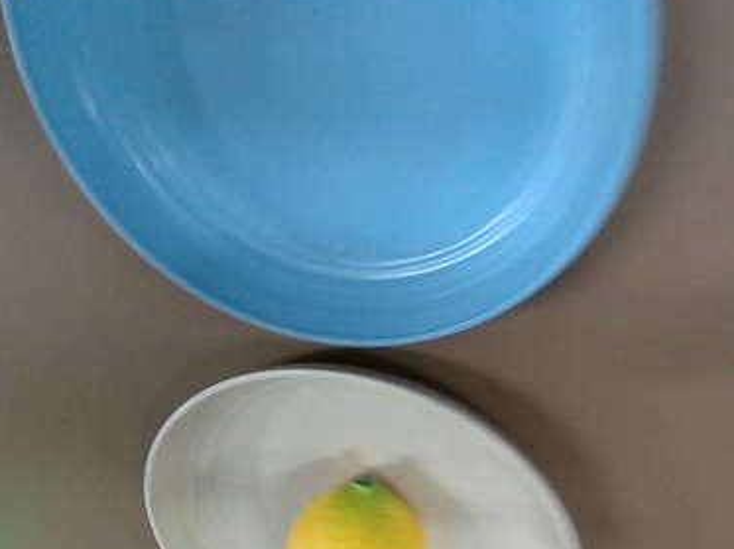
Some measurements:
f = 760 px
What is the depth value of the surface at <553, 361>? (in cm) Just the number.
28.3
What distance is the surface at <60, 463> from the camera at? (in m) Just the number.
0.402
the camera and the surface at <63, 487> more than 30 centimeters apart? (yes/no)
Yes
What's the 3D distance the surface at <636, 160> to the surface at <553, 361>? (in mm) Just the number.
84
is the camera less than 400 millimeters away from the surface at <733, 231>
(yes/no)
Yes
